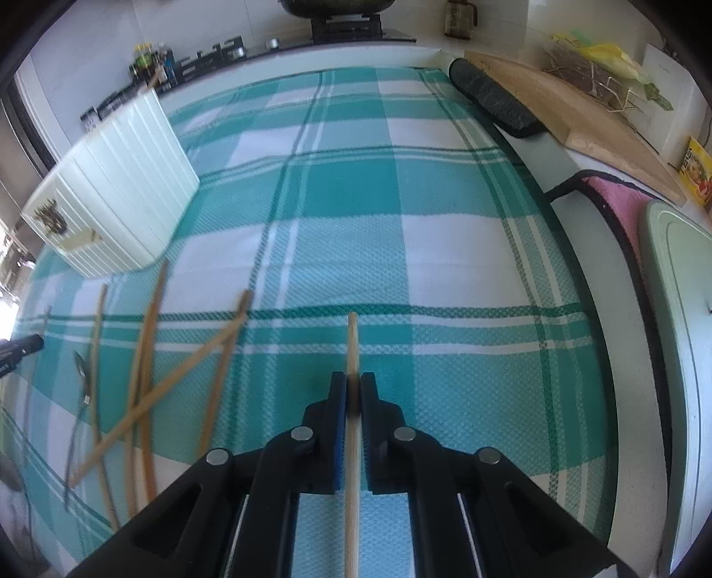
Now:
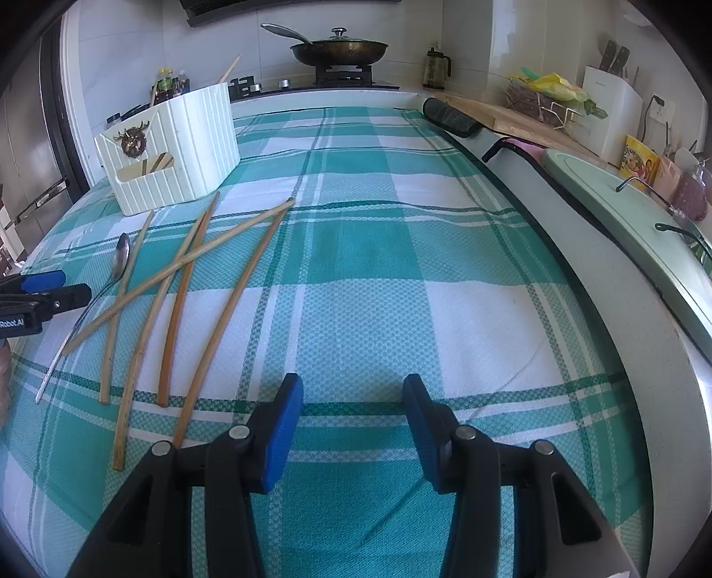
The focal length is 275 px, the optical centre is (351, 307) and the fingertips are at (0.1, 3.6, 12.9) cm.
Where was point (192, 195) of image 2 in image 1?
[137, 265]
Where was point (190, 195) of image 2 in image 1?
[135, 265]
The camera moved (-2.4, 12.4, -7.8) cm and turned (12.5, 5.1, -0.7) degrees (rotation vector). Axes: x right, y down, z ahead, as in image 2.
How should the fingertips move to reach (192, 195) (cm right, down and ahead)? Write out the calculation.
Same point in image 1: (137, 265)
Lens distortion: too large to triangulate
Depth: about 24.7 cm
Right of the camera: about -17.6 cm
Down from the camera: about -12.3 cm
Offset = (right, down, depth) - fingertips = (-17.6, -12.3, 24.7) - (0.1, 3.6, 12.9) = (-17.7, -15.9, 11.8) cm
Between the fingers? no
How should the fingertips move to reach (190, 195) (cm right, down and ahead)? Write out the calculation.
Same point in image 1: (135, 265)
Lens distortion: too large to triangulate
Depth: about 24.7 cm
Right of the camera: about -17.8 cm
Down from the camera: about -12.4 cm
Offset = (right, down, depth) - fingertips = (-17.8, -12.4, 24.7) - (0.1, 3.6, 12.9) = (-17.9, -16.0, 11.8) cm
Between the fingers? no
